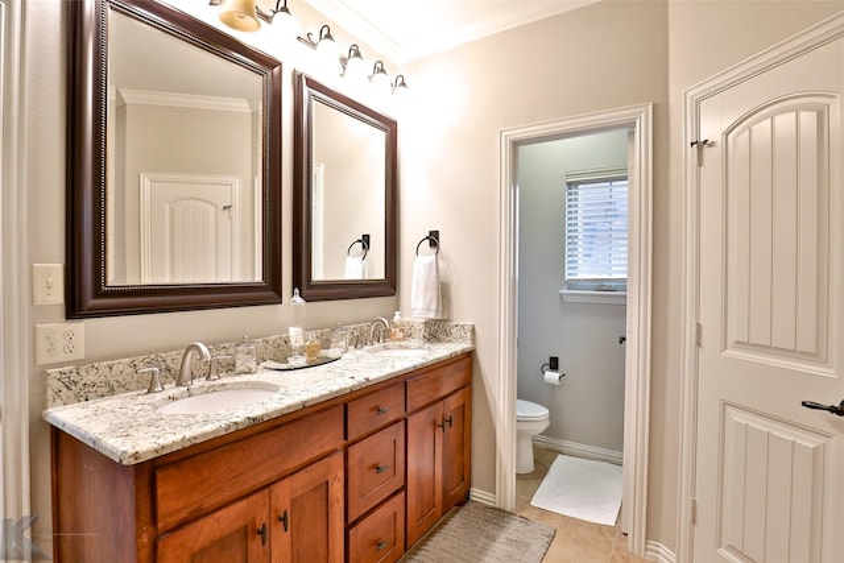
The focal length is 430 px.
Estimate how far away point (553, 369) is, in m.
3.076
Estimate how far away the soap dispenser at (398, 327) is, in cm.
246.1
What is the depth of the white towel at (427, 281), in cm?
243.8
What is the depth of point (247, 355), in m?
1.697
